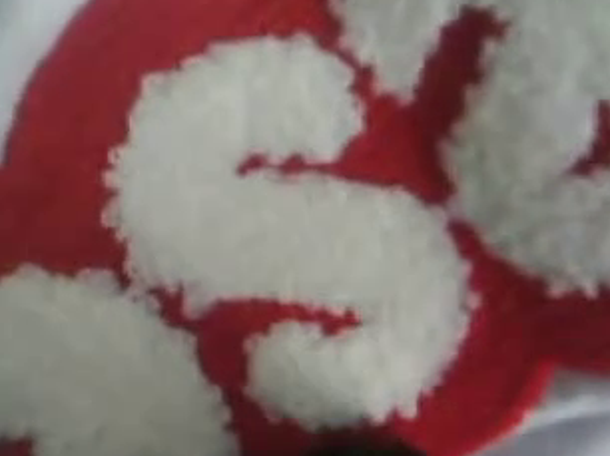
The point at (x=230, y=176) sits 115 mm from the camera.
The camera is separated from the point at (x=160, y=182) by 116 mm.
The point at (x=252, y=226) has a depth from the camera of 115 mm.
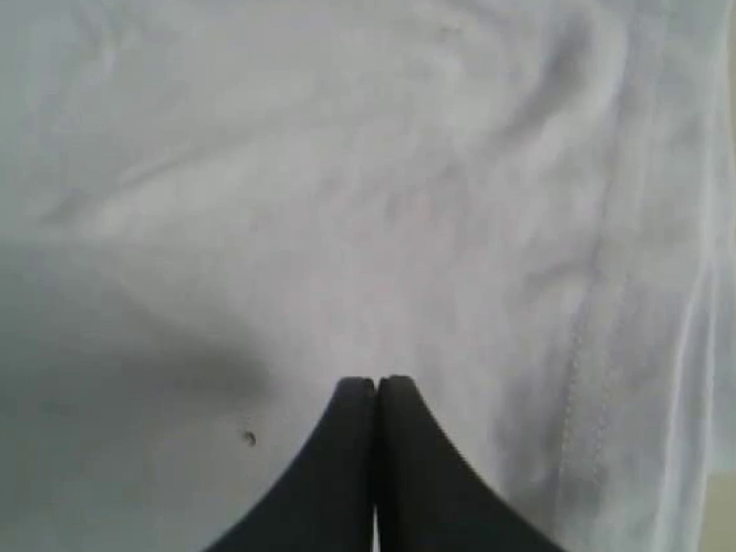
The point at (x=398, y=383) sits 114 mm from the camera.
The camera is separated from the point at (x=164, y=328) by 159 mm.
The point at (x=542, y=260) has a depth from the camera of 151 mm.
